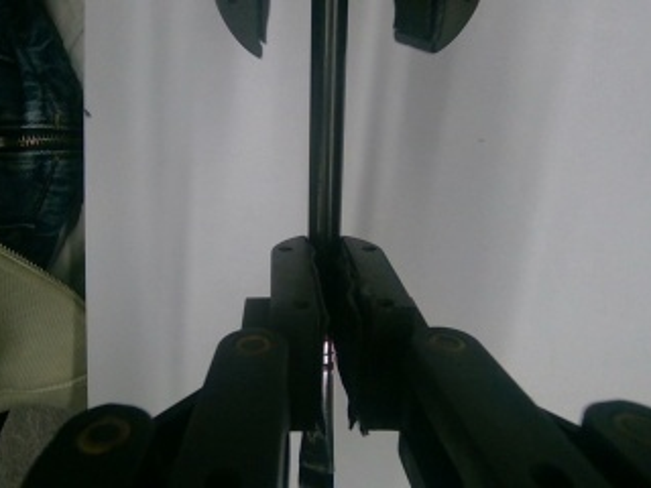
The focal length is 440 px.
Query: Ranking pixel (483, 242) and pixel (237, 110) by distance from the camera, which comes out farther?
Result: Pixel (483, 242)
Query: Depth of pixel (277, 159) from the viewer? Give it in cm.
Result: About 20.8 cm
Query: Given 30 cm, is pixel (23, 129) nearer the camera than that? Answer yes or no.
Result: Yes
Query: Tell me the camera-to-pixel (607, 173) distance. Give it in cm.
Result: About 23.2 cm
